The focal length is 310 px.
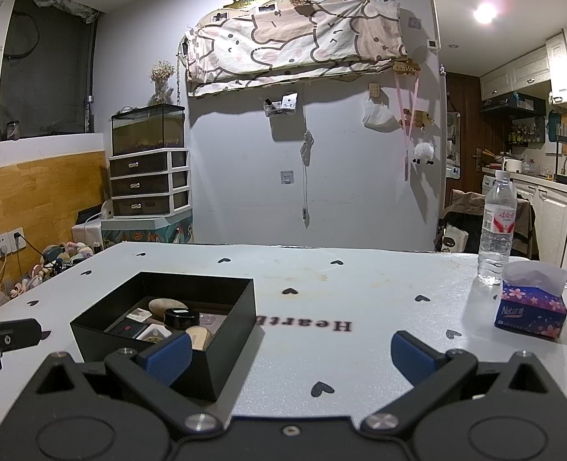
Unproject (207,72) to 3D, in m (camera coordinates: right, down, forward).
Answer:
(-0.340, -0.704, 1.220)

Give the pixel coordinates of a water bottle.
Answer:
(497, 230)

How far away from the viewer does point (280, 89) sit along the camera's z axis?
3.962 ft

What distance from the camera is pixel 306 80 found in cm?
116.6

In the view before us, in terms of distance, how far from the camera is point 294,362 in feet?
1.13

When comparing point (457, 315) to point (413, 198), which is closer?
point (457, 315)

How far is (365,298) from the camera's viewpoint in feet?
1.63

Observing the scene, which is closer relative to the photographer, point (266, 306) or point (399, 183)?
point (266, 306)

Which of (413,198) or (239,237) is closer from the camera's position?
(413,198)

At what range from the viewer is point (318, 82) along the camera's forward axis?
3.865 feet

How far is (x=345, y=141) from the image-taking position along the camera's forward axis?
4.006 feet

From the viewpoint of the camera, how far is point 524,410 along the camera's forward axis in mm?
43

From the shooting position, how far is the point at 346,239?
4.300ft

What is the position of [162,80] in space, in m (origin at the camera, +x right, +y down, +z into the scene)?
(-0.549, -0.687, 1.213)

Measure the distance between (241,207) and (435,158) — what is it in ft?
2.86

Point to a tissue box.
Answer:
(532,311)

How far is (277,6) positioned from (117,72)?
2.956 ft

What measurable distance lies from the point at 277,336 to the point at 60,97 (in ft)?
5.37

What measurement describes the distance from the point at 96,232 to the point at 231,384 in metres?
1.21
